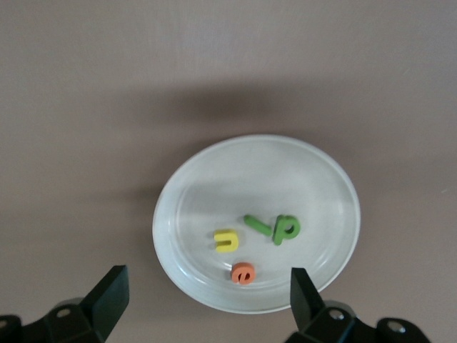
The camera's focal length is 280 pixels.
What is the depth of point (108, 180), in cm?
26.9
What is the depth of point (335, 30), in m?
0.226
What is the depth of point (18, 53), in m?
0.228
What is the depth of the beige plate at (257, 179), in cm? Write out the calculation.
Physical span: about 19.8 cm
Edges: (165, 271), (347, 176)
Apparent span = sqrt((347 - 165)^2 + (271 - 176)^2) = 205 px
Depth = focal length * physical span / apparent span = 280 * 19.8 / 205 = 27.0 cm
